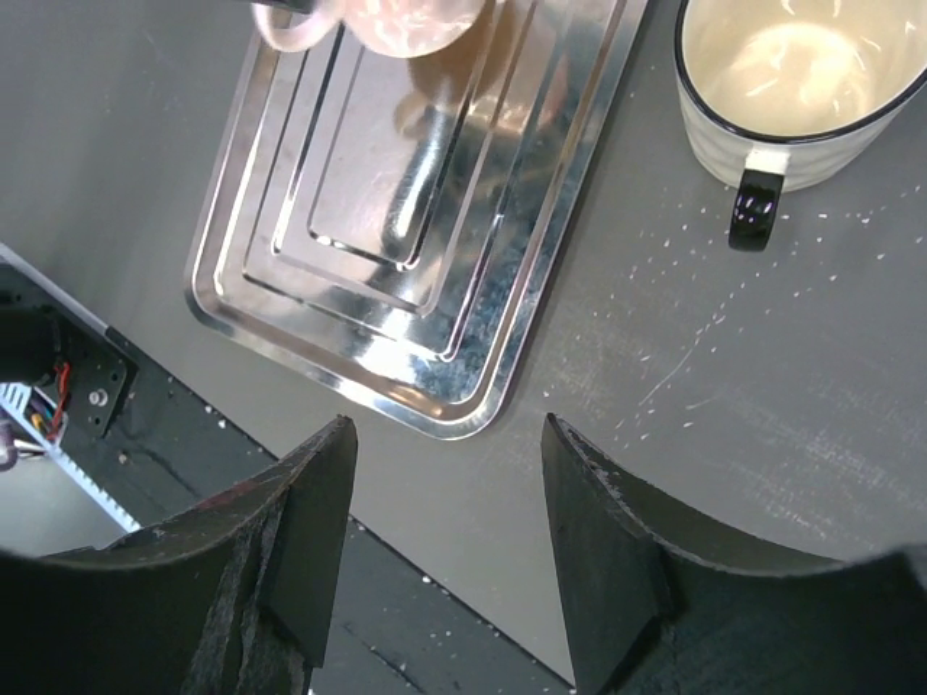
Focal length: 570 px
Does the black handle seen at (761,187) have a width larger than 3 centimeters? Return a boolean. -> false
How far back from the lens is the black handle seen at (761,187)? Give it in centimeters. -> 21.2
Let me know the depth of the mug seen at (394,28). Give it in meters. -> 0.291
